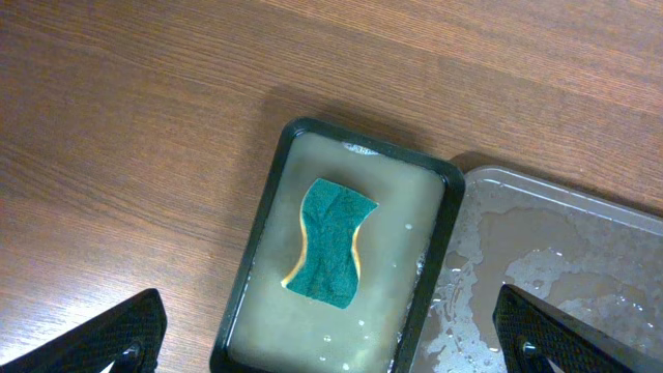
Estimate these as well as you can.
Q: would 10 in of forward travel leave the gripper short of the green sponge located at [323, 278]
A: No.
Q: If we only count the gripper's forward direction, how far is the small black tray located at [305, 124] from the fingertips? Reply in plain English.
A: Depth-wise, along the approach, the small black tray located at [305, 124] lies in front of the fingers by 11.0 in.
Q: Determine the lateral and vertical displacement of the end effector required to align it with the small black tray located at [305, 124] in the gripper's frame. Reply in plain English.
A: To center the small black tray located at [305, 124] on the tool axis, the gripper moves 1.1 in to the left and 1.0 in down.
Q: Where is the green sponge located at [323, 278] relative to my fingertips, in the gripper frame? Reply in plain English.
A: In the end effector's own frame, reaching the green sponge located at [323, 278] takes a move of 0.3 in to the left, 6.0 in down and 7.3 in forward.
